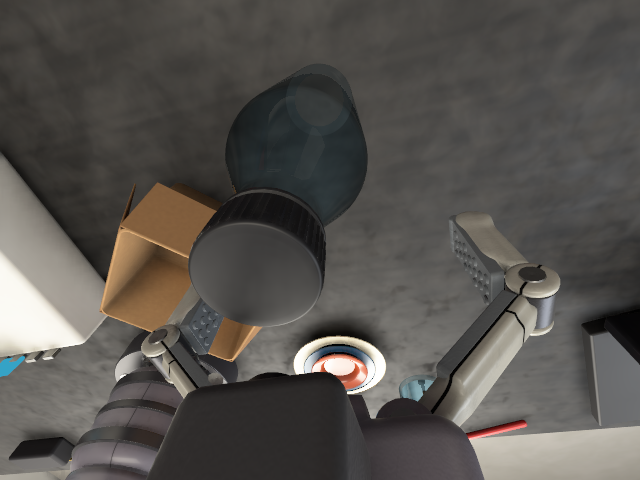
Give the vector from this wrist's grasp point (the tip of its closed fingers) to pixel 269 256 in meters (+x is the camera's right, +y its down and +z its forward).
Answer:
(-0.017, -0.002, -0.057)

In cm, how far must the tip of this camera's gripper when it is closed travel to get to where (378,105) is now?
25.7

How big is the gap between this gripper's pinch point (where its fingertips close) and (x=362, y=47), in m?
0.264

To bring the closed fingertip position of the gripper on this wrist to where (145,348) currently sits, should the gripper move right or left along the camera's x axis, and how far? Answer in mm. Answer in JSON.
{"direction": "left", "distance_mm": 61}

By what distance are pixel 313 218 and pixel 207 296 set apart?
3.4 cm

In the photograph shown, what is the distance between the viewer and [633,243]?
1.318 feet

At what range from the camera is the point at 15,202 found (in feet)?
1.245

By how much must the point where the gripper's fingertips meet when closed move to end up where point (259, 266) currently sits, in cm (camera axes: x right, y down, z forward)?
(-2.0, 0.0, -5.5)

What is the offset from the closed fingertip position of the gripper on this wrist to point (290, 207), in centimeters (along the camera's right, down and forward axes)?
(-1.3, -1.4, -5.2)

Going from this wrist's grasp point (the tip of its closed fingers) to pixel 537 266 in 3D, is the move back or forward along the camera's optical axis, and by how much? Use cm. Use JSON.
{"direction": "back", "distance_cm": 4.7}

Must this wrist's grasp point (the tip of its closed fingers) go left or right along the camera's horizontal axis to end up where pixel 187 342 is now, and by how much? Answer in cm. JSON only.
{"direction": "left", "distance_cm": 5.1}

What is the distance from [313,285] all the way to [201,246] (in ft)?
0.092

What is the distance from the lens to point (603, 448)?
223.8cm

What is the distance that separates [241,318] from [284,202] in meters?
0.034

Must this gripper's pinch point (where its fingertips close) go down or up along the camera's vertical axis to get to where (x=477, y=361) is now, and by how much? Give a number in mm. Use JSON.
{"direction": "down", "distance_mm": 20}

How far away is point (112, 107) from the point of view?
34.6cm

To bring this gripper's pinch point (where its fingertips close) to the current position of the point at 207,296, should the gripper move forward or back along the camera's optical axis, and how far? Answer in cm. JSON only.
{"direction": "back", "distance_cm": 4.9}

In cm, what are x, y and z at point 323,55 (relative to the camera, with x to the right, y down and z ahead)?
(0.3, -18.4, 30.9)

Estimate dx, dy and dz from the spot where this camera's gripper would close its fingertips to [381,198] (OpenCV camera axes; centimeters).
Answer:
(7.1, -5.8, 25.7)

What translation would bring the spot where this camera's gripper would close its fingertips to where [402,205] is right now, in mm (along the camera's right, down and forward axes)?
(98, -49, 261)
